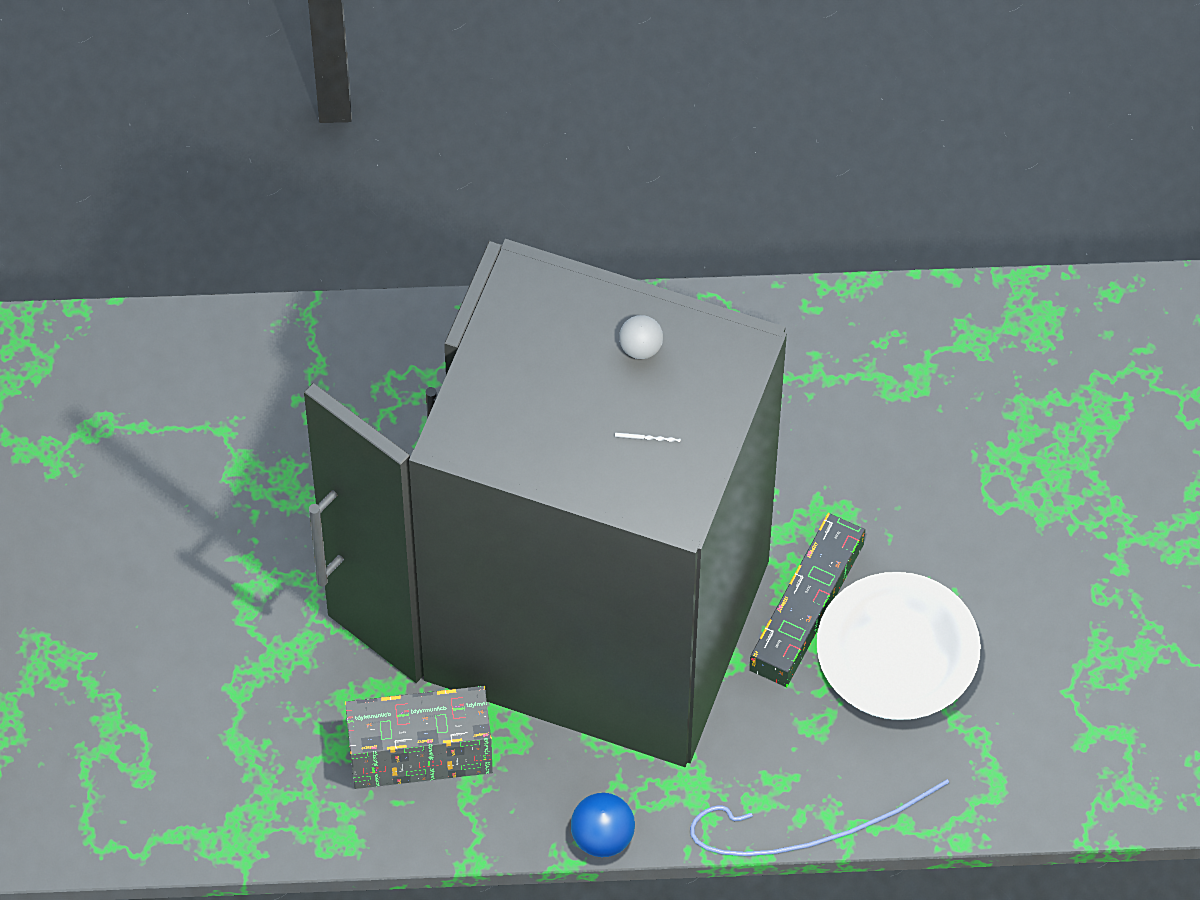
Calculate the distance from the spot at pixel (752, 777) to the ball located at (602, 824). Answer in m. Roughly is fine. 0.2 m
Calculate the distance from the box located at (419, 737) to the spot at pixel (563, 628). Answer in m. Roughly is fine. 0.2 m
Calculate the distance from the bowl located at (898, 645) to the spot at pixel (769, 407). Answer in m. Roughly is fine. 0.4 m
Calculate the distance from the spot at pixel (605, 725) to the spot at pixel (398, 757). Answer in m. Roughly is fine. 0.2 m
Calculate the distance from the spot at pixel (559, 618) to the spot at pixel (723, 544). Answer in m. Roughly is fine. 0.2 m
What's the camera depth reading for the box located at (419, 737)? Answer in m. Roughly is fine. 4.8 m
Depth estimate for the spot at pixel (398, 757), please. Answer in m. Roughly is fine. 4.8 m
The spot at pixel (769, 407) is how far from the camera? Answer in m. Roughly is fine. 4.6 m
